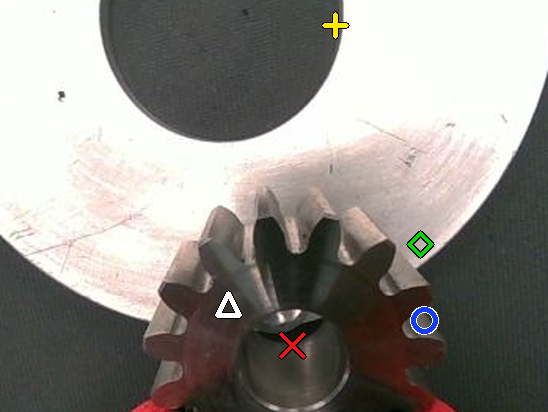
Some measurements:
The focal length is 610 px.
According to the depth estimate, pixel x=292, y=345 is 9.2 cm from the camera.
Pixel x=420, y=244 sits 14.1 cm from the camera.
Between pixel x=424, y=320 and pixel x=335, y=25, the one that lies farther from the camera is pixel x=335, y=25.
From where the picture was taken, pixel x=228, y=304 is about 7.9 cm away.
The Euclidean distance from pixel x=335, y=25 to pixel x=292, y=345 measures 7.7 cm.
